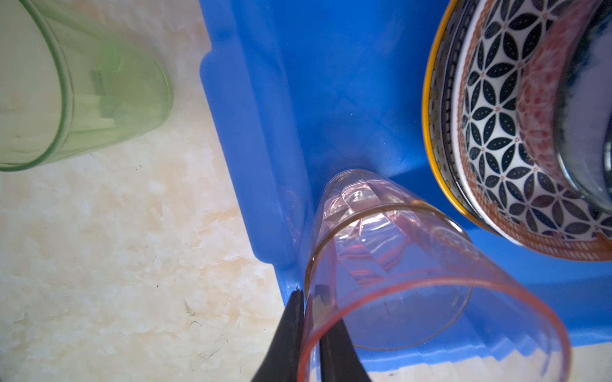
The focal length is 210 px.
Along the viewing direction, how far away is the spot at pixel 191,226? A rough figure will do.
21 centimeters.
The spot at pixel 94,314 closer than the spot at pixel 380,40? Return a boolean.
False
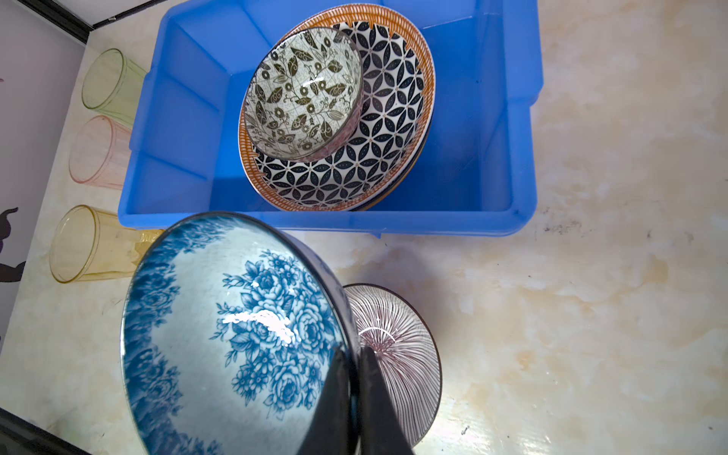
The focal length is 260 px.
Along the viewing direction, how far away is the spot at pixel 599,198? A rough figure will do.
21 centimeters.
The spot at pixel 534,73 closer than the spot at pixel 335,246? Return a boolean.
True
